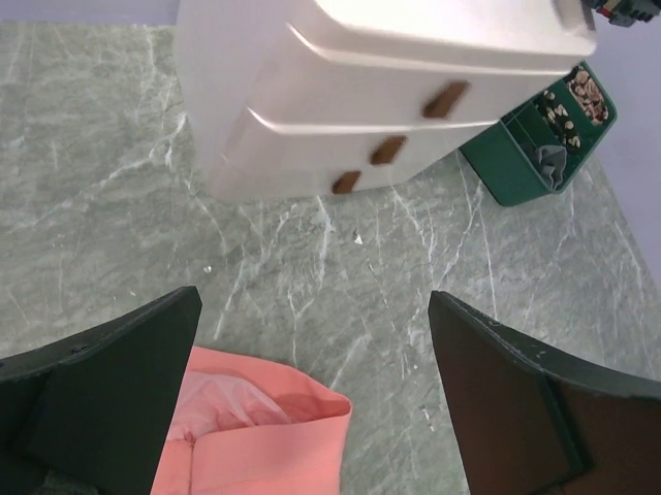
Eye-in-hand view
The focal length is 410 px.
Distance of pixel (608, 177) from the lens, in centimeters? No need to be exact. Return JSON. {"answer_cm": 79}
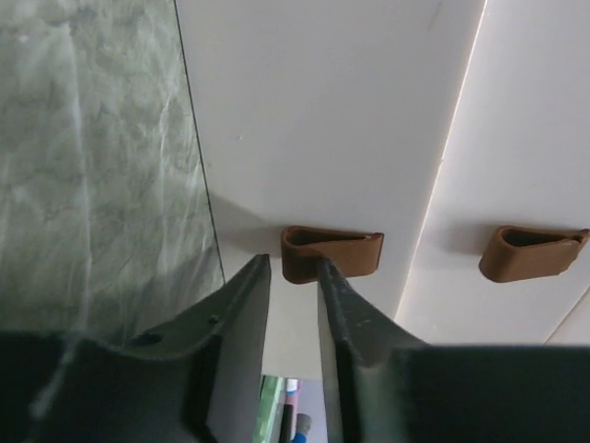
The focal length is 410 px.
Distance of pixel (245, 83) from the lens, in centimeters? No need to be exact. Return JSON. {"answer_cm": 11}
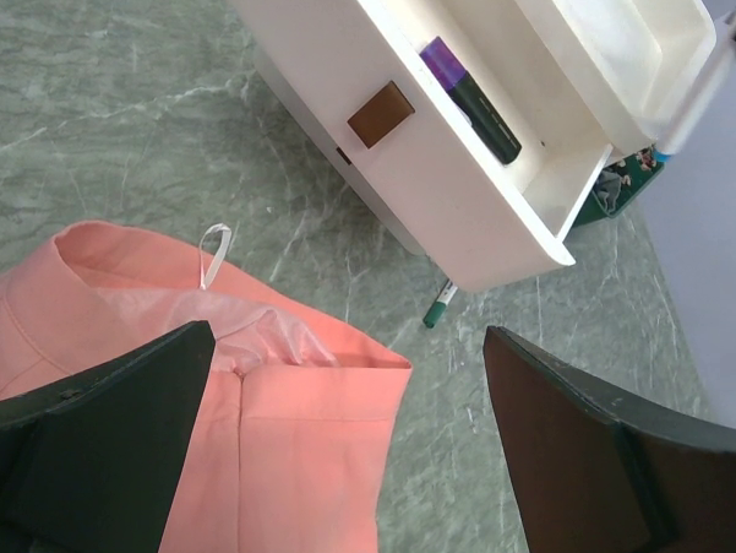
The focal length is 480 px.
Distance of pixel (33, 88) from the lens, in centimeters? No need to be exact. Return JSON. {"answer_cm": 34}
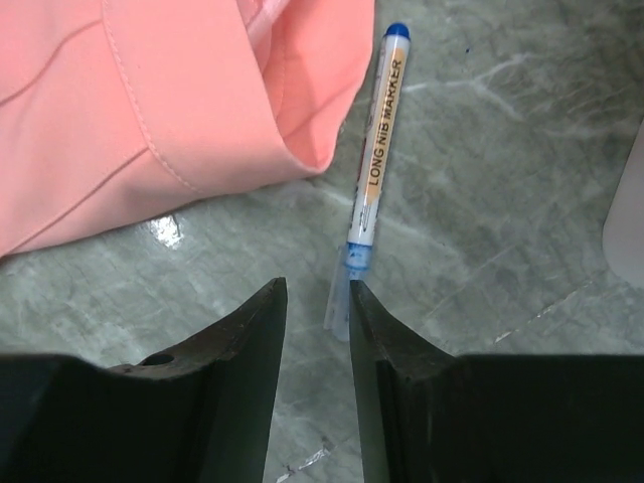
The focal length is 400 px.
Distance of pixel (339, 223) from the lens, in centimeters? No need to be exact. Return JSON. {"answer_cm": 18}
